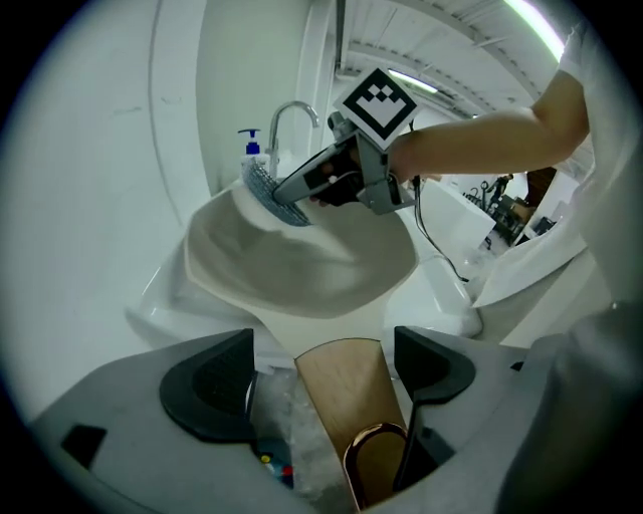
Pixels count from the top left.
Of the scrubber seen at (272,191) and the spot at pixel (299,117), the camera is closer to the scrubber seen at (272,191).
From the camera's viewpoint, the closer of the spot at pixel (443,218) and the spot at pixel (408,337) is the spot at pixel (408,337).
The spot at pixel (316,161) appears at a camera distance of 15cm.
